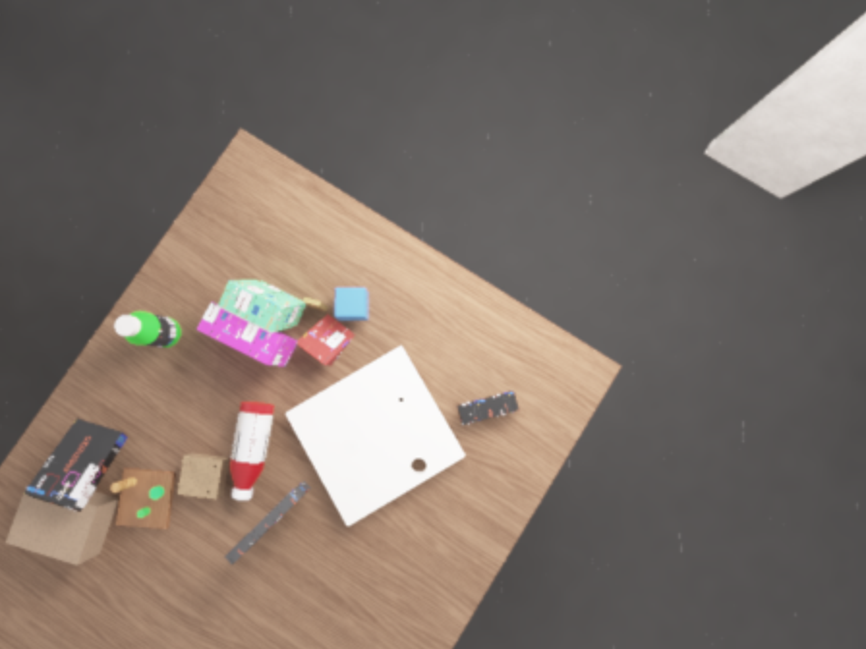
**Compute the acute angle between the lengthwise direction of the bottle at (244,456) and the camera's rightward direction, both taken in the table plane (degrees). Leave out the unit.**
82

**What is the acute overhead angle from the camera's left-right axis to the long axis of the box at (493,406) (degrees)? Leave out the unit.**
15

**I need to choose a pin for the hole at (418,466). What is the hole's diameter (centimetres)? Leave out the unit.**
3

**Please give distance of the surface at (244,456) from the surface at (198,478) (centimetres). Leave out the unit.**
9

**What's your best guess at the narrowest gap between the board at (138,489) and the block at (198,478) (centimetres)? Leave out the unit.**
2

